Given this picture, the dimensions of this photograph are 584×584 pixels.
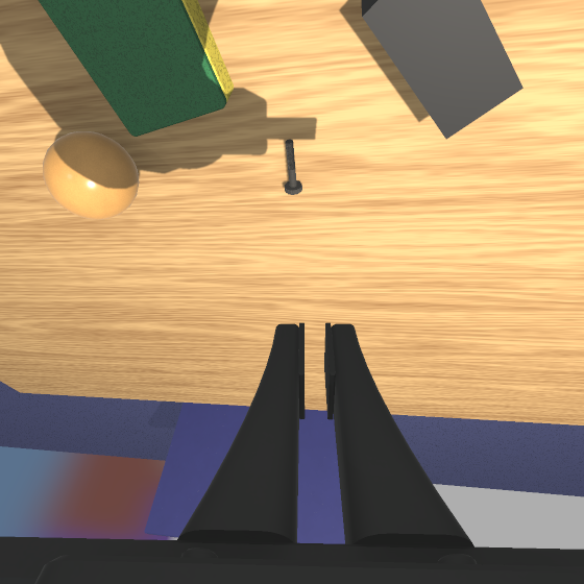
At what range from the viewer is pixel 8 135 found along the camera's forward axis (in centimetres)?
28.7

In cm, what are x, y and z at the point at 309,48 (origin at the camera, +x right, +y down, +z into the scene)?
(1.1, -14.9, 21.9)

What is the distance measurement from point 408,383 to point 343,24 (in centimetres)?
48.0

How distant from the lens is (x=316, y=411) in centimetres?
161.1

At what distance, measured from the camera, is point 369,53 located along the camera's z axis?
8.57 inches

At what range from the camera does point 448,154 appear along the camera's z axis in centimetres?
26.2

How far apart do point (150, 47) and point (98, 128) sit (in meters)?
0.101

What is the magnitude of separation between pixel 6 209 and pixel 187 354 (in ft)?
0.966

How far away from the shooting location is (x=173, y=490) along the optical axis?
147.4 cm

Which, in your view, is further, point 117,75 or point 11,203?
point 11,203

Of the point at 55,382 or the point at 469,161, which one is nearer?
the point at 469,161

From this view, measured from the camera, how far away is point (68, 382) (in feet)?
2.306

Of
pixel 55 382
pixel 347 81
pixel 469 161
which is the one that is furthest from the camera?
pixel 55 382

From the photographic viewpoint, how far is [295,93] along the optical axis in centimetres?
24.0

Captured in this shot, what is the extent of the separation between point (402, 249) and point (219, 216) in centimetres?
17.4

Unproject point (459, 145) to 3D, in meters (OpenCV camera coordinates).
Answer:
(0.120, -0.105, 0.256)

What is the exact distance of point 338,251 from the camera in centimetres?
35.0
